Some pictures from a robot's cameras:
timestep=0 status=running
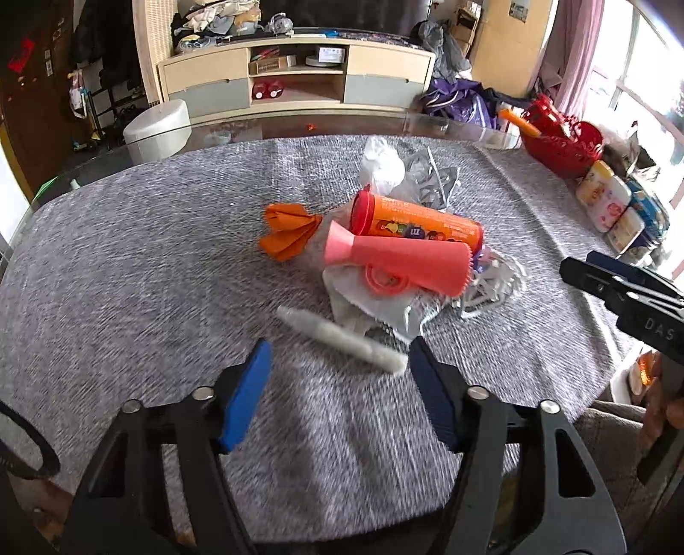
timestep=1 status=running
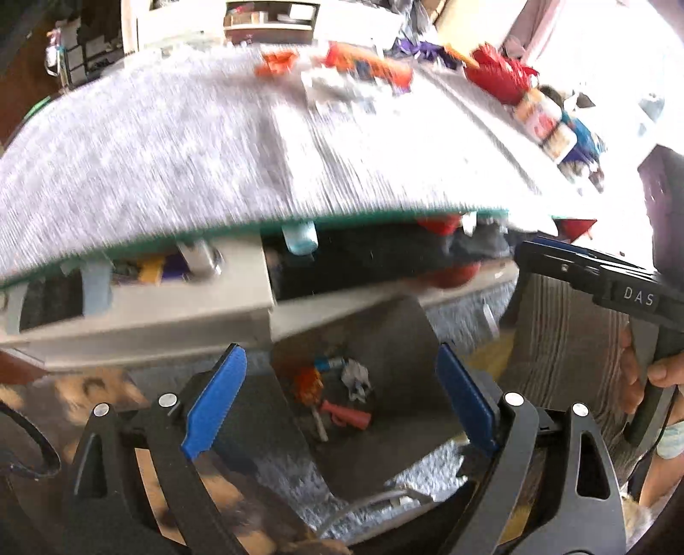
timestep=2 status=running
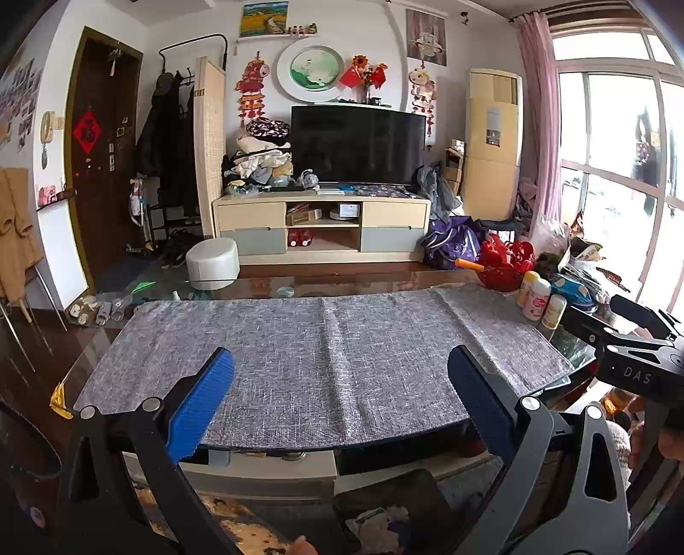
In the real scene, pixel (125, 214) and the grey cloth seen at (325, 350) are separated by 238 centimetres, point to point.
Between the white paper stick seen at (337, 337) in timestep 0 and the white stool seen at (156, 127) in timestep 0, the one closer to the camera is the white paper stick.
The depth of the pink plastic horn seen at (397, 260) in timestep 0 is 15 centimetres.
